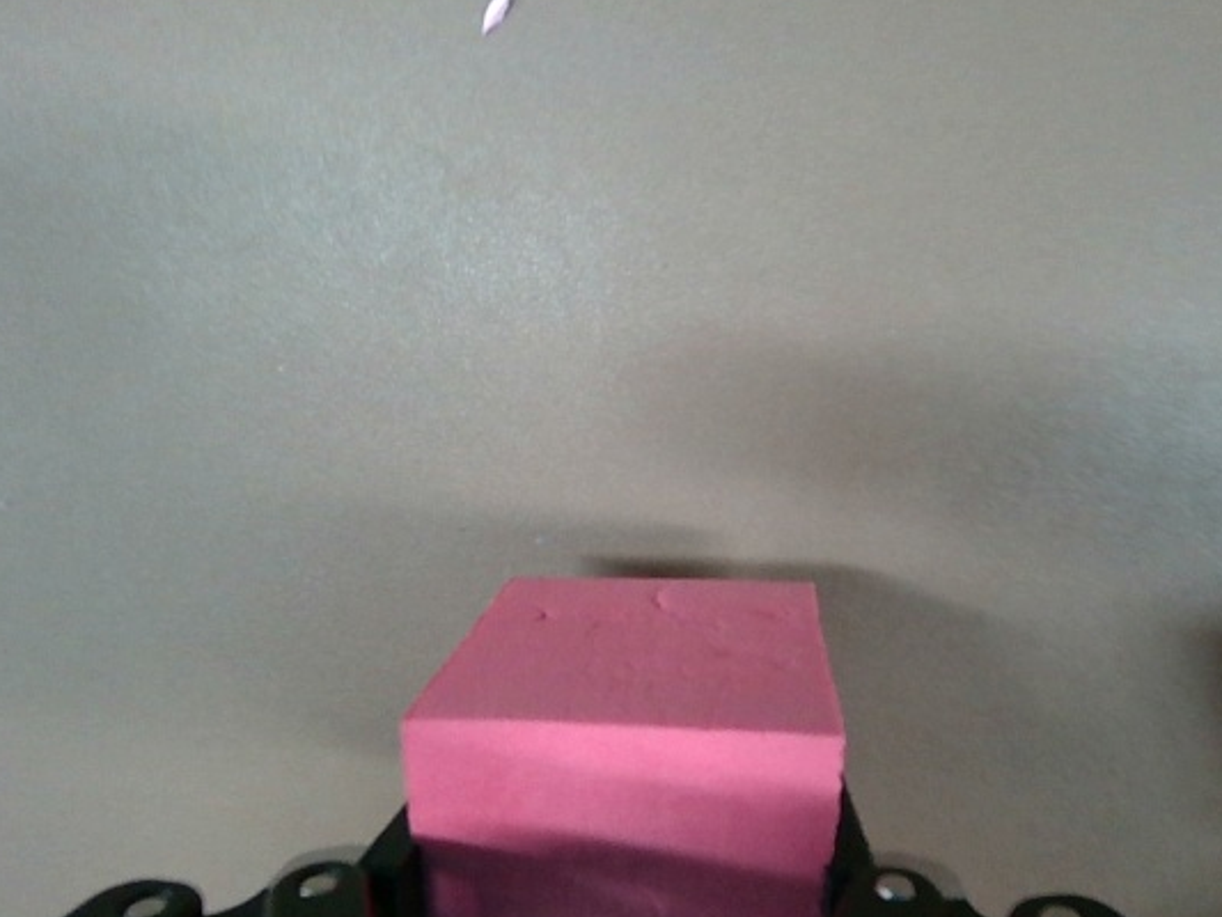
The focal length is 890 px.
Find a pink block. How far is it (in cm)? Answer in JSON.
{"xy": [622, 748], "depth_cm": 11.7}
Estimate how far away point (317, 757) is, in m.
0.222
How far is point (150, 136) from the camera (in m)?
0.198
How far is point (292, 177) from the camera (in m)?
0.197
